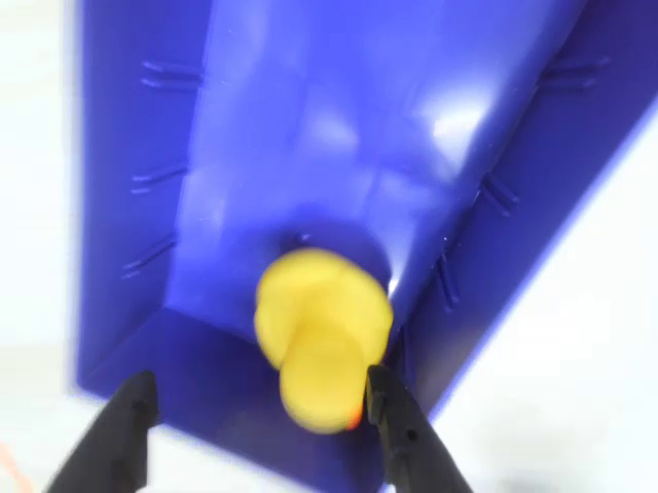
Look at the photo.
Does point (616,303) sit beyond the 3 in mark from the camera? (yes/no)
yes
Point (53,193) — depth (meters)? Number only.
0.192
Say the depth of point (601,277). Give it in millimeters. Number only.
146
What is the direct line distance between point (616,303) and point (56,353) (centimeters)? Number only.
29.4
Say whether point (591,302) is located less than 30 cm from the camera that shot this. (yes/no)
yes
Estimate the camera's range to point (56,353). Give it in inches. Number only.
8.7
